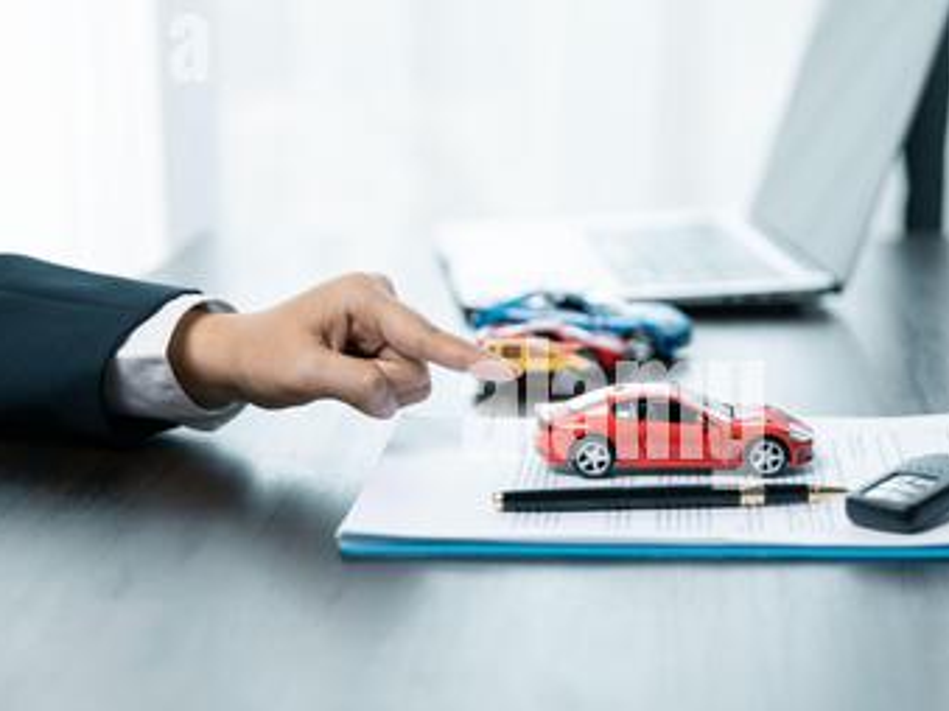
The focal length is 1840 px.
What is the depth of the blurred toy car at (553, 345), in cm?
124.4
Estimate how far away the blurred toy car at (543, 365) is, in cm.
117.6
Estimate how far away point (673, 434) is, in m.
0.954
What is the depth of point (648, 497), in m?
0.913
